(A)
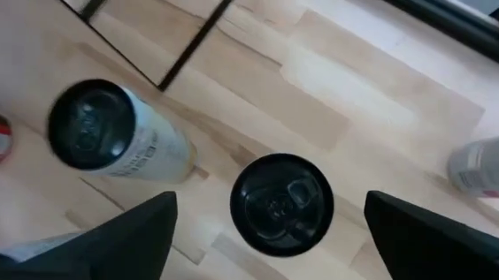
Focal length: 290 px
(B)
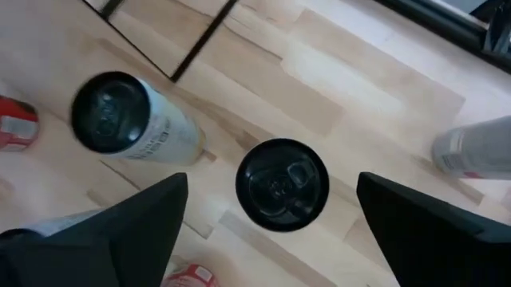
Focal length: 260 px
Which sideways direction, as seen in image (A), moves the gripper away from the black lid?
Right.

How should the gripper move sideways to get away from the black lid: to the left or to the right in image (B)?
Right.

